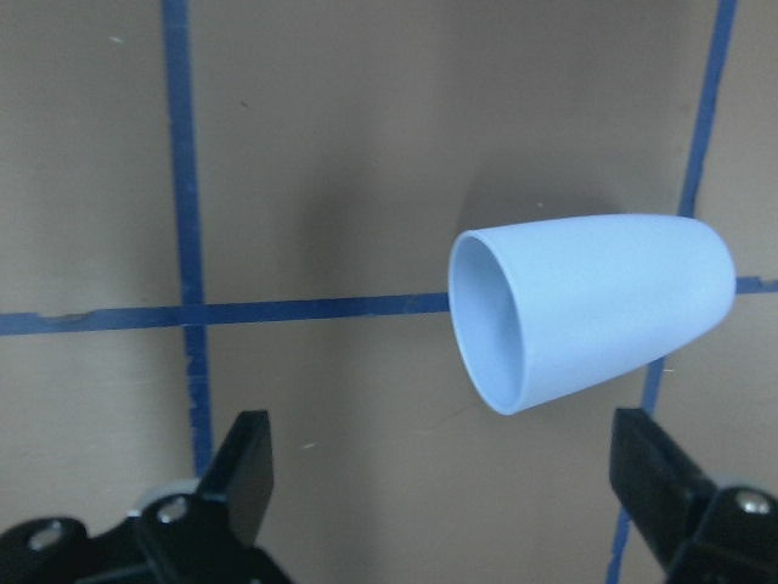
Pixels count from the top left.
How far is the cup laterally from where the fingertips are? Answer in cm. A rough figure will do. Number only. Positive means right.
5

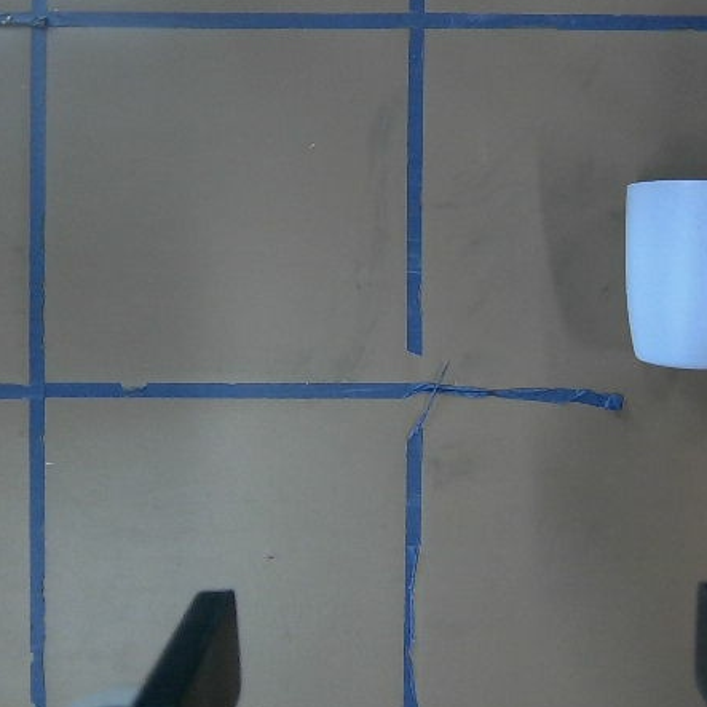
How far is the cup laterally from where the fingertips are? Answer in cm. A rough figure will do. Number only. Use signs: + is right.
15

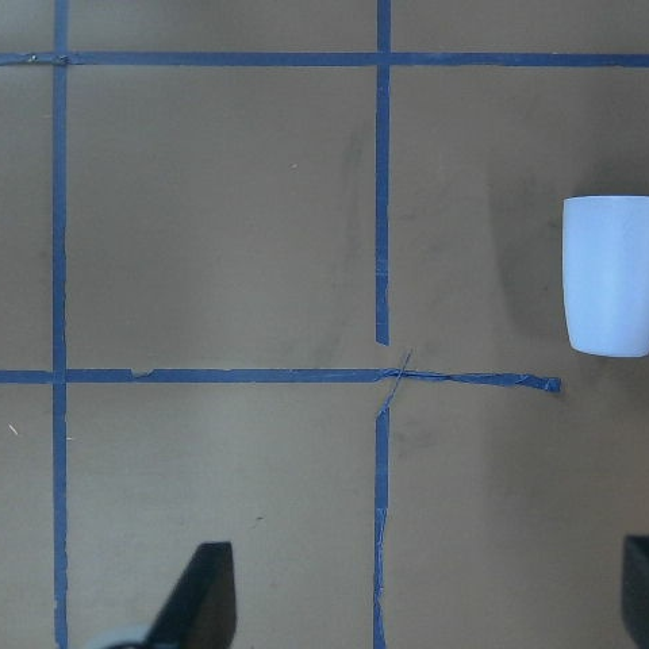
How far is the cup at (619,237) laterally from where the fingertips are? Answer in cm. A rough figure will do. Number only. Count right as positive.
14

